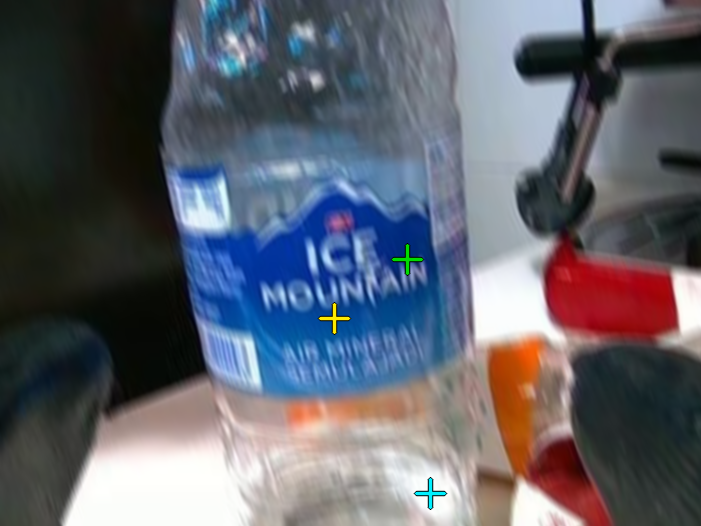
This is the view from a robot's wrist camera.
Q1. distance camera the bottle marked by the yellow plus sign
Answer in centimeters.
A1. 13.2 cm

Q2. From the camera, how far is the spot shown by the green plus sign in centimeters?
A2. 13.5 cm

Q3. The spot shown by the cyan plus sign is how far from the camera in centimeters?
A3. 15.1 cm

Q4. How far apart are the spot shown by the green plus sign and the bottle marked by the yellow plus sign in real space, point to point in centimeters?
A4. 1.7 cm

